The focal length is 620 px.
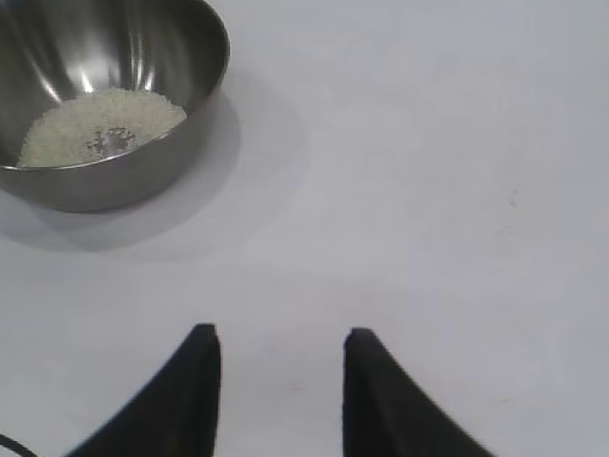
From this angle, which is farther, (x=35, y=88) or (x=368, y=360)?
(x=35, y=88)

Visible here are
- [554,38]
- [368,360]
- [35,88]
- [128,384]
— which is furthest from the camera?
[554,38]

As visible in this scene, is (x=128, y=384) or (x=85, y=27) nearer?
(x=128, y=384)

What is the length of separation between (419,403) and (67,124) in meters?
0.448

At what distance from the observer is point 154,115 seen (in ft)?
1.603

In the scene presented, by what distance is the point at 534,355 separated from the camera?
1.186ft

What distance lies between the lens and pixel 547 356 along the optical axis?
361 millimetres

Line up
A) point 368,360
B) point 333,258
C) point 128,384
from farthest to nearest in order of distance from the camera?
point 333,258
point 128,384
point 368,360

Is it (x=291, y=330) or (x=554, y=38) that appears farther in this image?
(x=554, y=38)

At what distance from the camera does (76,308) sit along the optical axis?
15.16 inches

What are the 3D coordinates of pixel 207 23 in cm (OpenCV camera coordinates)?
(-7.1, -15.1, 45.6)

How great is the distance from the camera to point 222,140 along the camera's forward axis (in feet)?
1.567

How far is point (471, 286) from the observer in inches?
15.37

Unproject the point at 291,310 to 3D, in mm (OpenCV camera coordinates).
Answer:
(-8, 50, 381)

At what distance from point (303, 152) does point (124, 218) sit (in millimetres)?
139

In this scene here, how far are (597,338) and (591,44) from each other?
295 mm

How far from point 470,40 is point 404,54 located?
0.062 meters

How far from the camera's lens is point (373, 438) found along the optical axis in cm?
9.5

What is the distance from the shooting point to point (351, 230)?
41.9 cm

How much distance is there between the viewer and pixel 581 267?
39.8 cm

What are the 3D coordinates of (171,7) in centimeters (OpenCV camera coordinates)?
(-10.3, -17.1, 47.8)

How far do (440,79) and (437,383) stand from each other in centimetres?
27.1

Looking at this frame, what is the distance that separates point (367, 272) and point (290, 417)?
10.5 centimetres
